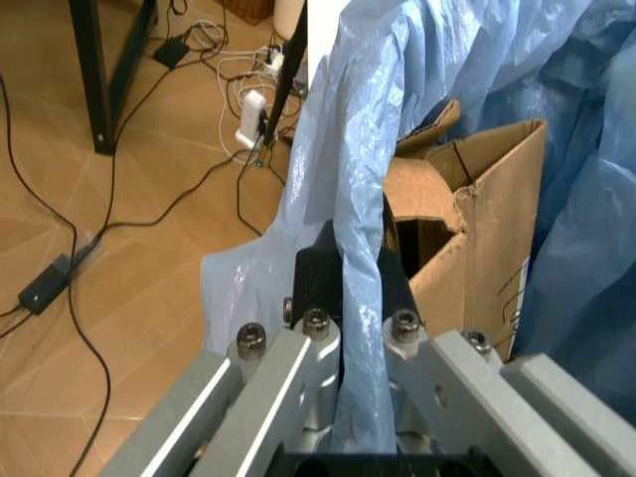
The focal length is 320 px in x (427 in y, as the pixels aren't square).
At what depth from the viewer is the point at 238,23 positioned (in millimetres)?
1786

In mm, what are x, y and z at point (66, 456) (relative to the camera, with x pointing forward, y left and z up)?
(716, 566, -362)

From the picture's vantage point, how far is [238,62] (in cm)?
162.2

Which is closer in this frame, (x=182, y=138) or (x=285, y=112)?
(x=182, y=138)

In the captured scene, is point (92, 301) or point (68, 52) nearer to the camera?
point (92, 301)

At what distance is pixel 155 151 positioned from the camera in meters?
1.189

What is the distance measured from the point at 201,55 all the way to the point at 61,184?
797 mm

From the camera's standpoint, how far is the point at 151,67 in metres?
1.394

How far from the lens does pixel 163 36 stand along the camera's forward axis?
151.0 cm

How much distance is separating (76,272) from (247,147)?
2.281 ft

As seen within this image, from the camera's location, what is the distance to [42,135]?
1066 millimetres

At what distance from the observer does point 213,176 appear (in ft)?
4.016

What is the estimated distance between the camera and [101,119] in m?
1.023

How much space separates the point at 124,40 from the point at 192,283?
3.269ft

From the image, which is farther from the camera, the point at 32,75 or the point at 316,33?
the point at 32,75

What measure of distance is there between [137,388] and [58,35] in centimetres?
119.4

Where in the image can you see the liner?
(363, 168)

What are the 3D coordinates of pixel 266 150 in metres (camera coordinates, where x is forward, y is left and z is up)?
(1.383, 0.219, 0.292)
